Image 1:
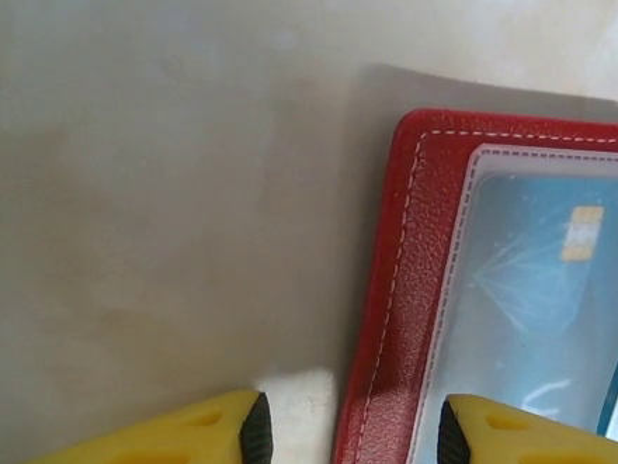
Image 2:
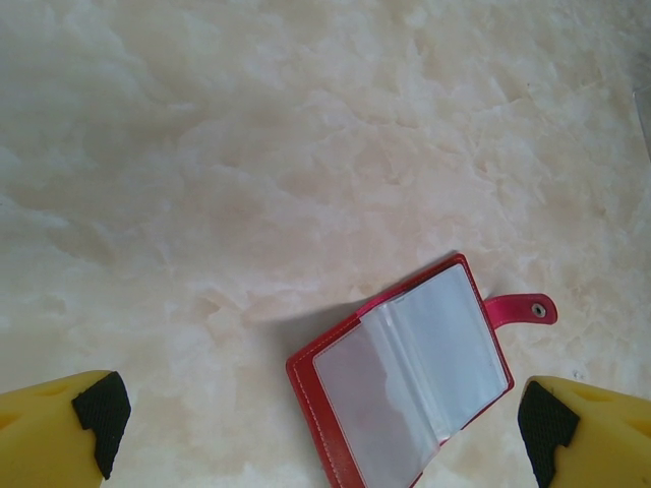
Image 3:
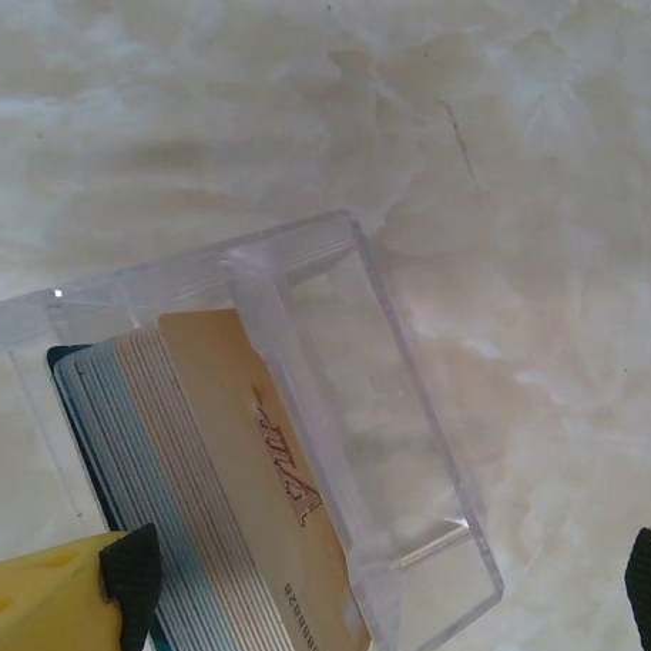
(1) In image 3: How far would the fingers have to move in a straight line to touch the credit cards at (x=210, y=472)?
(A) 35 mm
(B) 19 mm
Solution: A
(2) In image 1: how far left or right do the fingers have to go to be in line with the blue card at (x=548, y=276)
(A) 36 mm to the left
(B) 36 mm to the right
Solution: B
